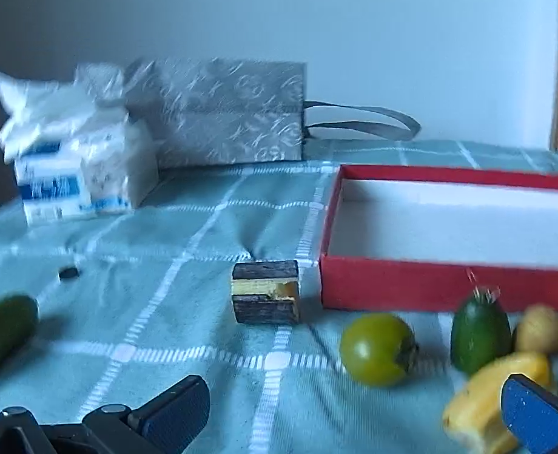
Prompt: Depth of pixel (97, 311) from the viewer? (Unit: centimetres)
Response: About 27.4 cm from the camera.

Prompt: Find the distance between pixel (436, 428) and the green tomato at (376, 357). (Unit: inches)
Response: 1.6 in

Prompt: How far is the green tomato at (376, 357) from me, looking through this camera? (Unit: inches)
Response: The green tomato at (376, 357) sits about 7.3 in away.

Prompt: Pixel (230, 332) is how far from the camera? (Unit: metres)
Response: Its depth is about 0.243 m.

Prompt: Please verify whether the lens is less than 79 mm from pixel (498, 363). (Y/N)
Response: N

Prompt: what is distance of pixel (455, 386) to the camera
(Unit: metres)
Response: Depth: 0.193 m.

